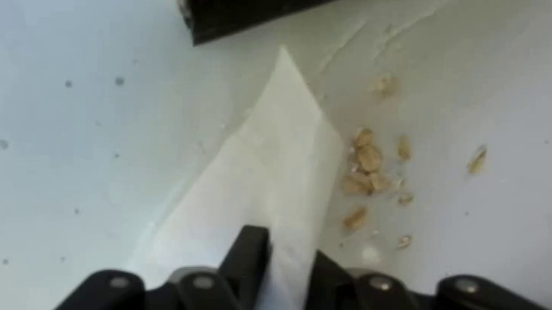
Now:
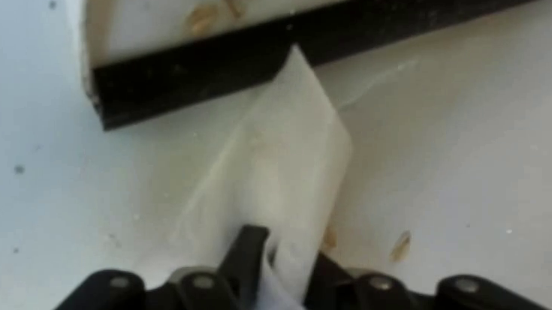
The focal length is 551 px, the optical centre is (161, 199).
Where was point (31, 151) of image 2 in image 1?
[130, 64]
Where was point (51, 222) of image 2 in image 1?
[146, 130]
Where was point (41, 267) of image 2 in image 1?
[138, 171]
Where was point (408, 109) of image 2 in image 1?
[488, 21]
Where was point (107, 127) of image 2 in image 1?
[196, 41]
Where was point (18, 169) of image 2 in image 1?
[119, 81]
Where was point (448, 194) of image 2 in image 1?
[527, 109]
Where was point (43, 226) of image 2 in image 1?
[140, 133]
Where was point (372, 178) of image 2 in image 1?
[448, 92]
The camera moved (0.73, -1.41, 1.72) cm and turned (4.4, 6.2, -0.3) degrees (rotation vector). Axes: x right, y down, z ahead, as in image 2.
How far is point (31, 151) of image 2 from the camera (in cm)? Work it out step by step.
In image 1: (130, 64)
Lens distortion: small
Corrected for the turn = (130, 64) rotated by (-4.4, -6.2, 0.3) degrees = (71, 107)
Disparity in y = 107 - 151 = -44 px
Pixels from centre = 107 - 199 = -92 px
Depth = (focal length · move down - pixels from centre · move ahead) / disparity = (551 · (-1.41) - (-92) · 1.72) / (-44) = (-776.91 - (-158.24)) / (-44) = -618.67 / (-44) = 14.1 cm
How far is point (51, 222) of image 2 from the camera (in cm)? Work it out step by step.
In image 1: (146, 130)
Lens distortion: small
Corrected for the turn = (146, 130) rotated by (-4.4, -6.2, 0.3) degrees = (86, 172)
Disparity in y = 172 - 222 = -50 px
Pixels from centre = 172 - 199 = -27 px
Depth = (focal length · move down - pixels from centre · move ahead) / disparity = (551 · (-1.41) - (-27) · 1.72) / (-50) = (-776.91 - (-46.44)) / (-50) = -730.47 / (-50) = 14.6 cm
